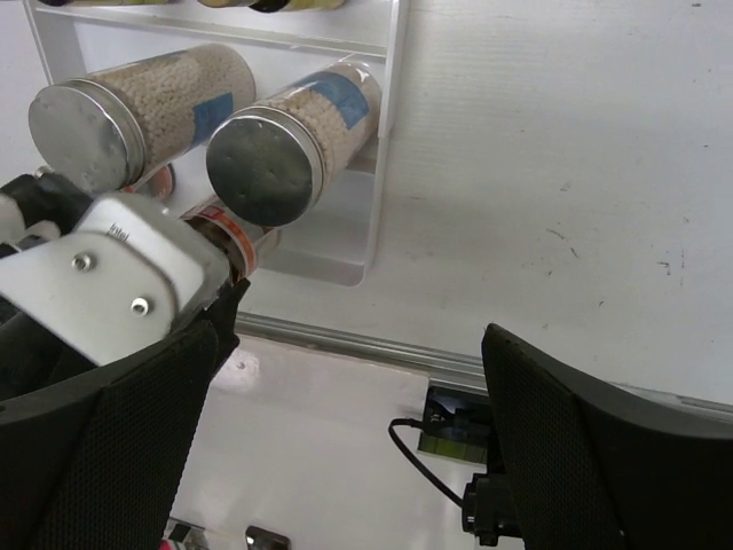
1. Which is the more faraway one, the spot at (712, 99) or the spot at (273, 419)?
The spot at (273, 419).
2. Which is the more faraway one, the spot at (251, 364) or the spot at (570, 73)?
The spot at (251, 364).
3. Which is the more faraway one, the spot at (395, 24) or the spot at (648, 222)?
The spot at (648, 222).
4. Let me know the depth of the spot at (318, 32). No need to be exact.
31 cm.
